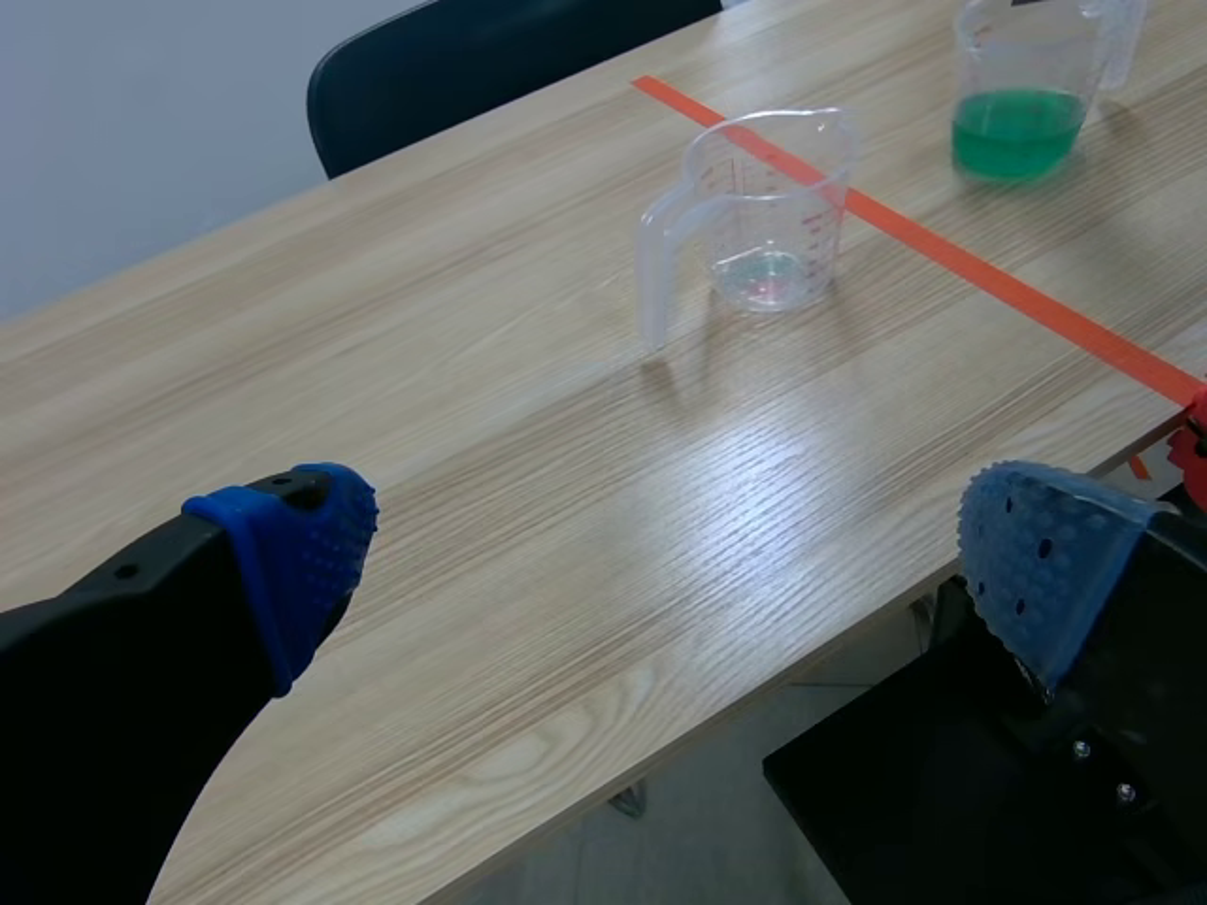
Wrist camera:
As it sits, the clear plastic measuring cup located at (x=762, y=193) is 83 mm tall.
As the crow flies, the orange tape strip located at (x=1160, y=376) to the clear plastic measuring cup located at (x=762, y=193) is 232 mm.
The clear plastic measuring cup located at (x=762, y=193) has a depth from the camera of 445 mm.
